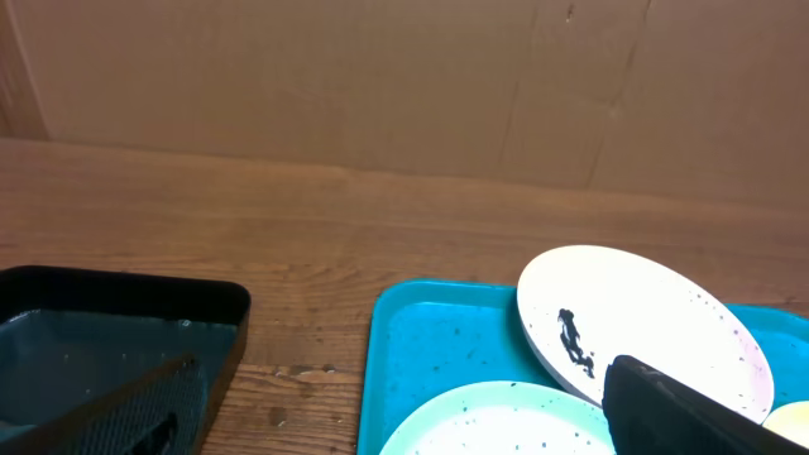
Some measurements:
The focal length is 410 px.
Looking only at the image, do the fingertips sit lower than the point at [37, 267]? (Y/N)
Y
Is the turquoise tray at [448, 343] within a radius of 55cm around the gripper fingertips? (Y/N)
Y
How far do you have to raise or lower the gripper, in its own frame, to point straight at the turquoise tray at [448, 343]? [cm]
15 down
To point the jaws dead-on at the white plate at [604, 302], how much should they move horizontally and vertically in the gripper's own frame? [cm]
18 right, 15 down
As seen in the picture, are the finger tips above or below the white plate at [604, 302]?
below
